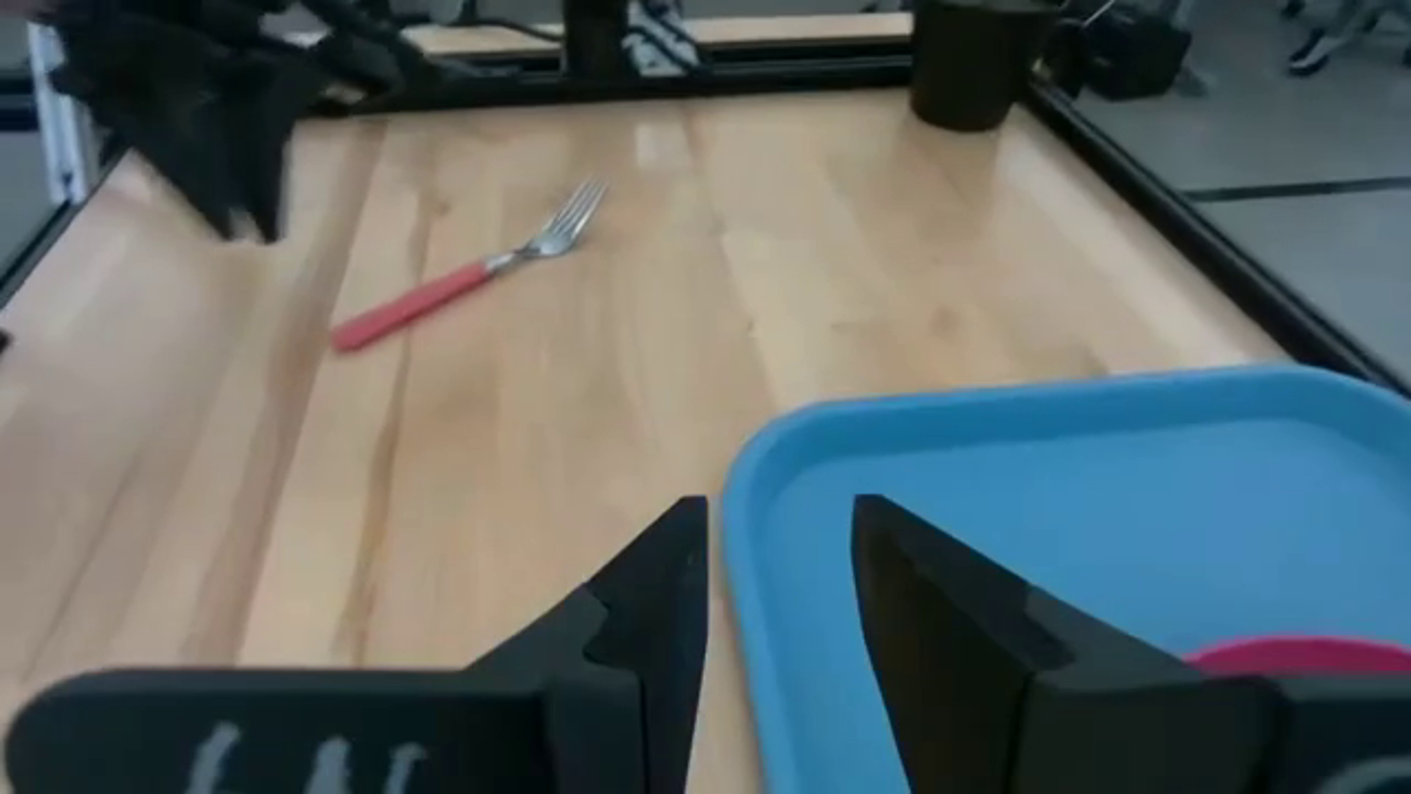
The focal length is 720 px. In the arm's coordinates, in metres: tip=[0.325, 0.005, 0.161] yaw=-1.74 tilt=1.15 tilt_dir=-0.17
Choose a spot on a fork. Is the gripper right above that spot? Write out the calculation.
Fork: at (468, 281)
Spot straight below the gripper: below the image
Offset right in the image ~ -0.149 m
Offset up in the image ~ 0.278 m
Image right, in the arm's axes = (cos(yaw), sin(yaw)) = (cos(-1.74), sin(-1.74)) = (-0.168, -0.986)
Image up, in the arm's axes = (-sin(yaw), cos(yaw)) = (0.986, -0.168)
Move = offset right * image right + offset up * image up = -0.149 * (-0.168, -0.986) + 0.278 * (0.986, -0.168) = (0.299, 0.100) m
Goal = tip + move = (0.325, 0.005) + (0.299, 0.100) = (0.624, 0.105) m
Length of the move = sqrt(0.299**2 + 0.100**2) = 0.315 m
Lined up (within 0.02 m)? 0.315 >= 0.02, so no
